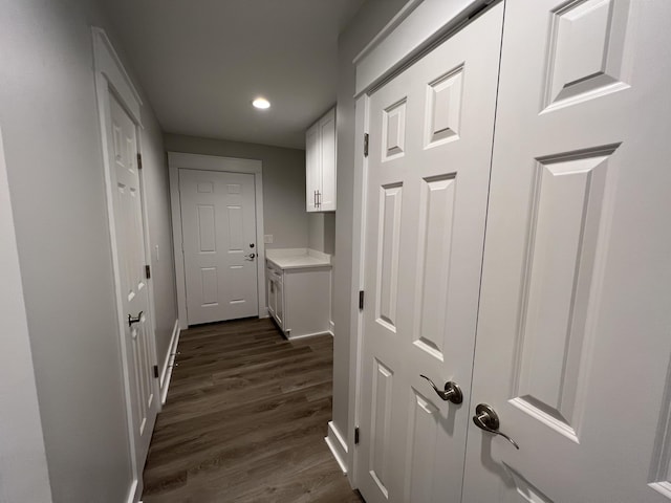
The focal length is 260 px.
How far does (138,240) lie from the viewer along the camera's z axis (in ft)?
5.21

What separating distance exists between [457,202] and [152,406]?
223 centimetres

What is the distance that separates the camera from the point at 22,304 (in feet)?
1.86

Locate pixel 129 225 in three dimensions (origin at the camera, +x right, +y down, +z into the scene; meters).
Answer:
(-1.11, -0.14, 1.41)

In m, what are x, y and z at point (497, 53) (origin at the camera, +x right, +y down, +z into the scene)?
(0.40, -0.49, 0.65)

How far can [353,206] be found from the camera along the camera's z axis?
1287 mm

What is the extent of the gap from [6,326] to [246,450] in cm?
154

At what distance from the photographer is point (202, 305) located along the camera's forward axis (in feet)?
11.2

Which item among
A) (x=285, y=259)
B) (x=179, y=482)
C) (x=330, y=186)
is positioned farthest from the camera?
(x=285, y=259)

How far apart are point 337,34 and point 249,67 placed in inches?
25.8

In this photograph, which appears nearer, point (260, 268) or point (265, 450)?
point (265, 450)

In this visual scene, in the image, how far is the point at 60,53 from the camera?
0.79 metres

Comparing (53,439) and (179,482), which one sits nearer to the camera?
(53,439)

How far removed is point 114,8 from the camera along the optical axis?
124cm

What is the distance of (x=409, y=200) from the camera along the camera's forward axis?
96 cm

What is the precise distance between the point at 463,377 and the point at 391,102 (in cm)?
100

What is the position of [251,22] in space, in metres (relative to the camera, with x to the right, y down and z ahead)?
(-0.43, -1.16, 1.33)

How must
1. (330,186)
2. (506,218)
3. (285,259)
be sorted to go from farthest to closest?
(285,259), (330,186), (506,218)

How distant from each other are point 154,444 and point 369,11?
2675mm

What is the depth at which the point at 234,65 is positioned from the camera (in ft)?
5.58

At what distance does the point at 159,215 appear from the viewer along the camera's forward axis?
2447mm

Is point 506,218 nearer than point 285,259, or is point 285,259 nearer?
point 506,218

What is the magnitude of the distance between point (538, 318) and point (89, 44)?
1736 mm
